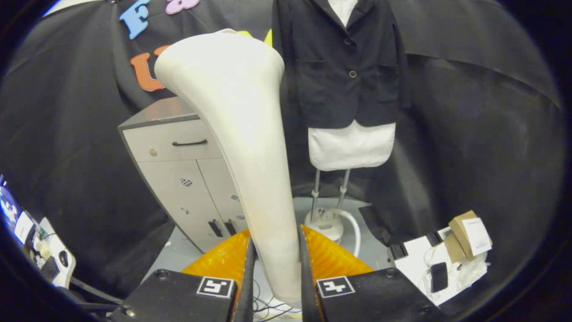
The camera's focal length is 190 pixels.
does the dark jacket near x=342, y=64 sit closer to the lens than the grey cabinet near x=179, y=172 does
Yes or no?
yes

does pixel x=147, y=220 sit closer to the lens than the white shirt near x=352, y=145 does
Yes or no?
no

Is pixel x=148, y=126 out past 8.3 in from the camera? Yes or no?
yes

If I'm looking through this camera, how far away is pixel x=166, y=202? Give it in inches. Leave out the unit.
26.3

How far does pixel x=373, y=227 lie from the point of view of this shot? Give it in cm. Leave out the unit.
118.5

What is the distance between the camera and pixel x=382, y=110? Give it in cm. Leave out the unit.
56.4

